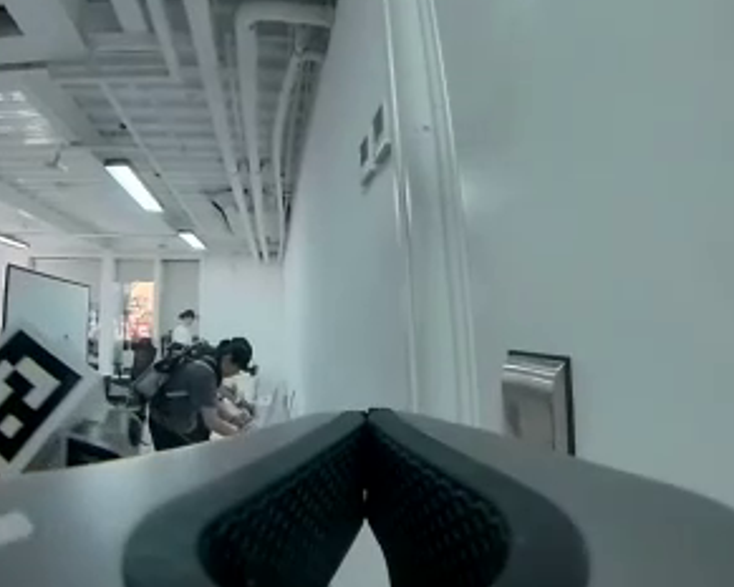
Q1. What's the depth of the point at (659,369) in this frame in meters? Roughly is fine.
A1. 0.2

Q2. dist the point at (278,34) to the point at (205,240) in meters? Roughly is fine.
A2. 2.6

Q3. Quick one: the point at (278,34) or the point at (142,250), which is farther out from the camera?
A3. point at (142,250)

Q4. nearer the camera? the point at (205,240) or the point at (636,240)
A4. point at (636,240)

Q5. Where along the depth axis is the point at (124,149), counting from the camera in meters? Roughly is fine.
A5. 2.3

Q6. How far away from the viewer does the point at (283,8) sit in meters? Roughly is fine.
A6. 1.1

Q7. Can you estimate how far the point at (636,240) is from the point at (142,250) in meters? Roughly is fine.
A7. 4.1

